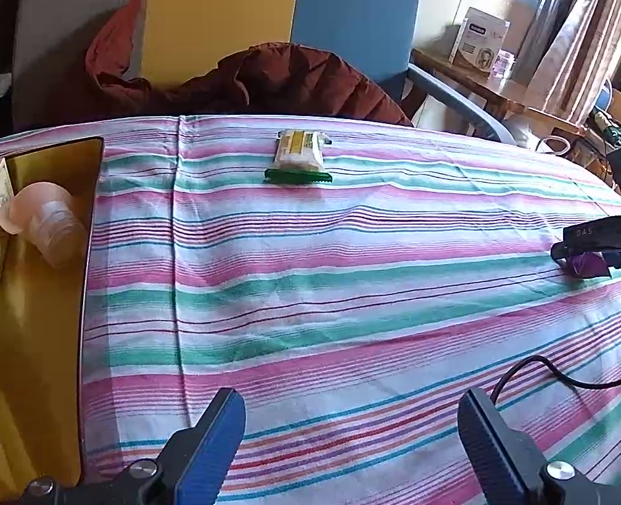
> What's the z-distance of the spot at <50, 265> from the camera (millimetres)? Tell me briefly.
Somewhere near 219 mm.
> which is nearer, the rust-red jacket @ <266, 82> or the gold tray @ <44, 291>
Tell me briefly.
The gold tray is nearer the lens.
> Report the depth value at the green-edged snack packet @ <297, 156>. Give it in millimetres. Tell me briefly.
Around 353 mm.
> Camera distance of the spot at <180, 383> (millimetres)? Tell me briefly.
186 mm or so.
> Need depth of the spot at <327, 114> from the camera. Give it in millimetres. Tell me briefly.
About 654 mm.
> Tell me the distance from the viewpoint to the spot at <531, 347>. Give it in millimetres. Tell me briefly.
It's roughly 248 mm from the lens.
